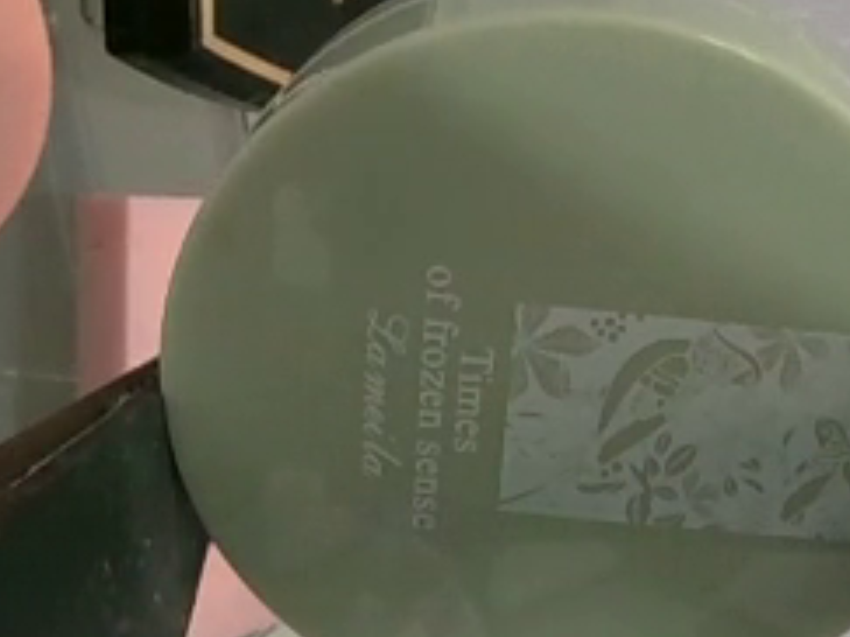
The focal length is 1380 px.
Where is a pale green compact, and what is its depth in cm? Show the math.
Location: (571, 320)
Edges: (298, 81), (844, 628)
Apparent span = sqrt((844 - 298)^2 + (628 - 81)^2) = 773 px
Actual span ≈ 7.3 cm
Distance = focal length * actual span / apparent span = 1380 * 7.3 / 773 = 13.0 cm
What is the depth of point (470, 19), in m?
0.11
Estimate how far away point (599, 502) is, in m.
0.13
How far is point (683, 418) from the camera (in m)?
0.13
